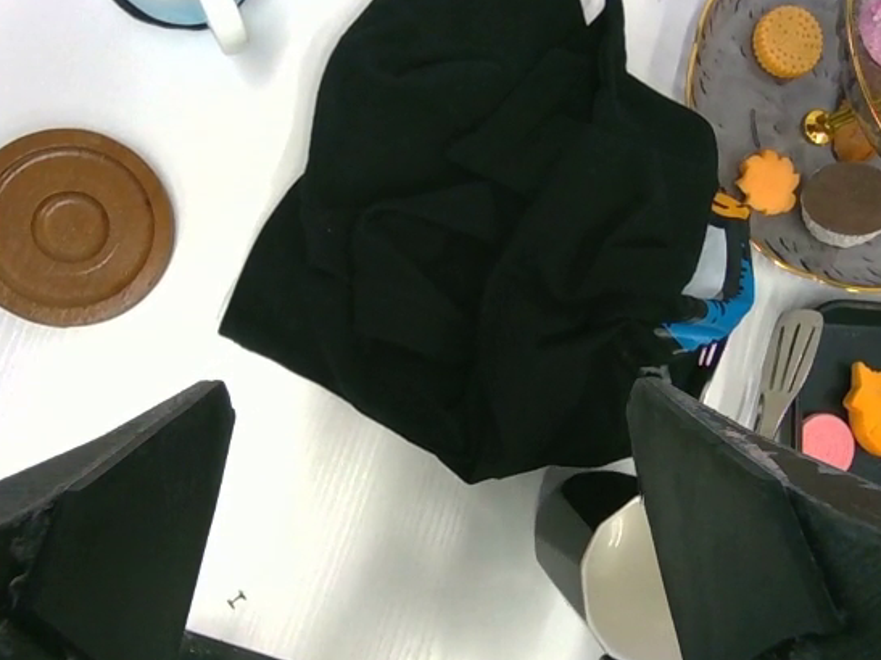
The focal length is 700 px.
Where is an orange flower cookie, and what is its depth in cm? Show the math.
Pixel: (770, 179)
Edges: (761, 211), (774, 151)
Size in the image = √((774 − 761)² + (211 − 151)²) = 61 px
Actual size ≈ 4.1 cm
Depth = focal length × actual size / size in the image = 700 × 4.1 / 61 = 47.0 cm
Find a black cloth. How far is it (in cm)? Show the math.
Pixel: (471, 264)
Edges: (314, 118), (691, 274)
Size in the image = √((691 − 314)² + (274 − 118)²) = 408 px
Actual size ≈ 22.0 cm
Depth = focal length × actual size / size in the image = 700 × 22.0 / 408 = 37.7 cm
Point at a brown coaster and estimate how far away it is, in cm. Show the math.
Pixel: (68, 219)
Edges: (66, 129), (66, 325)
Size in the image = 325 − 129 = 196 px
Actual size ≈ 11.0 cm
Depth = focal length × actual size / size in the image = 700 × 11.0 / 196 = 39.3 cm
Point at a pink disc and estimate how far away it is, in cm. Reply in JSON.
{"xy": [827, 437], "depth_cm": 45.8}
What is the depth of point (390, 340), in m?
0.378
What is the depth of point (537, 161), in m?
0.385
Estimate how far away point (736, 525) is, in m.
0.096
